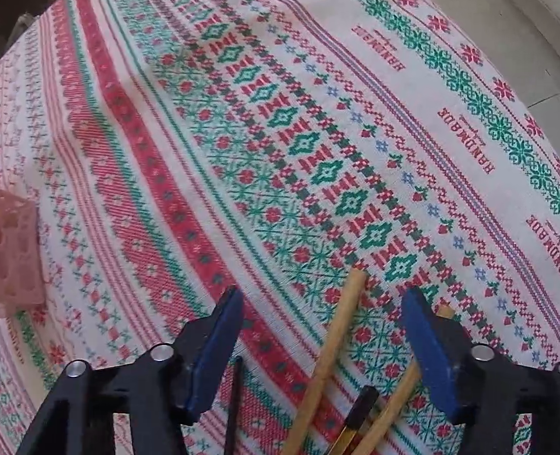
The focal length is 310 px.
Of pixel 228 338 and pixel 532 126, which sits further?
pixel 532 126

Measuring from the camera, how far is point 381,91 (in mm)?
143

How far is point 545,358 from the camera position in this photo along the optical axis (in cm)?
10.7

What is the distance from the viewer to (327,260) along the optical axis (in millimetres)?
134

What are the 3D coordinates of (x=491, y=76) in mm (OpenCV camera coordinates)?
(120, -88, 136)

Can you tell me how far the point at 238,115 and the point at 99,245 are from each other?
0.102 m

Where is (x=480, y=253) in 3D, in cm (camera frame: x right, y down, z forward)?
(9.2, 1.3, 12.3)

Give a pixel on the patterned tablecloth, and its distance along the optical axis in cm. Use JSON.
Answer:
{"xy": [304, 96], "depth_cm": 14.8}

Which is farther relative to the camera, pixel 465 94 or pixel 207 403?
pixel 465 94

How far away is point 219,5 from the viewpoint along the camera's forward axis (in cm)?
15.7

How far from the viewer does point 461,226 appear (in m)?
0.127

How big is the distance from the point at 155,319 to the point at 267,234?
0.070 meters

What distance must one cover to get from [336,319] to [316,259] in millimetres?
27

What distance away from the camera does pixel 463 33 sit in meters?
0.146

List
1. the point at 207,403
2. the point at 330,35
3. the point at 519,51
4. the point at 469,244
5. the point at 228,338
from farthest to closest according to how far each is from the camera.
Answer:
the point at 519,51, the point at 330,35, the point at 469,244, the point at 228,338, the point at 207,403

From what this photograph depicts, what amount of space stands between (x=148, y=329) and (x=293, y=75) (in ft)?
0.486

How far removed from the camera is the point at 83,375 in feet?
0.220

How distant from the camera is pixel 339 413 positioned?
123 millimetres
